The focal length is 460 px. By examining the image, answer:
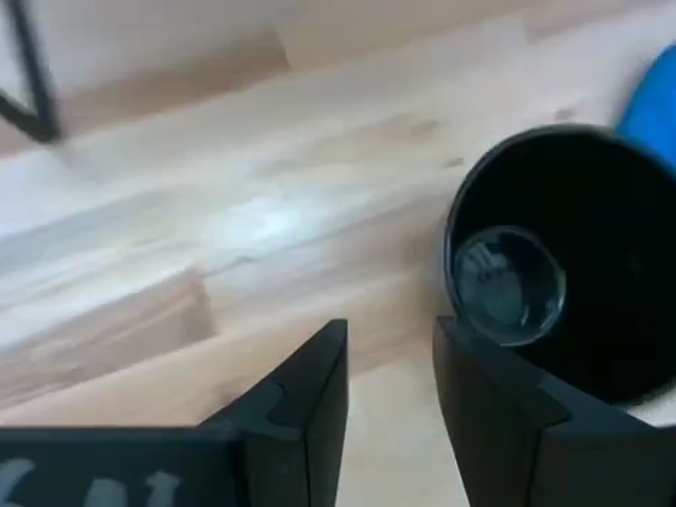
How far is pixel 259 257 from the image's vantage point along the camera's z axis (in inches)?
9.94

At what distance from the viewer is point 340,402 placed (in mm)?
84

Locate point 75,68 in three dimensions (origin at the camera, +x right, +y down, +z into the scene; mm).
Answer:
(-154, -108, 268)

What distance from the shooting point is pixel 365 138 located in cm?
26.9

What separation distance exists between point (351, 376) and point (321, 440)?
0.180 m

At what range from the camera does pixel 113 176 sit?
10.13 inches

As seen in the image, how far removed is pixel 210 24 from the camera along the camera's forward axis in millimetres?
278

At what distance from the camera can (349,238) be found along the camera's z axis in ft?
0.843

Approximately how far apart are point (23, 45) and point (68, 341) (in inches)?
6.94

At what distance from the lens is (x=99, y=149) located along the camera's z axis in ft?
0.852

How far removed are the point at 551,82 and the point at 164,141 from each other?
0.237m

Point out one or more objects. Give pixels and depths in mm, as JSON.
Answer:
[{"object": "black mug", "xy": [583, 268], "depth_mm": 227}]

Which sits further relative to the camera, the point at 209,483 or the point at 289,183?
the point at 289,183

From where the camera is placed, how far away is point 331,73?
0.903ft

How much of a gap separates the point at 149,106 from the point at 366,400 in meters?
0.207

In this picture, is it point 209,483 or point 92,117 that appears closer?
point 209,483

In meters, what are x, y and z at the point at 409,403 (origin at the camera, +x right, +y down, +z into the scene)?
(0.038, 0.080, 0.242)

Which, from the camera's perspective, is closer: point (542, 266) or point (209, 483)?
point (209, 483)
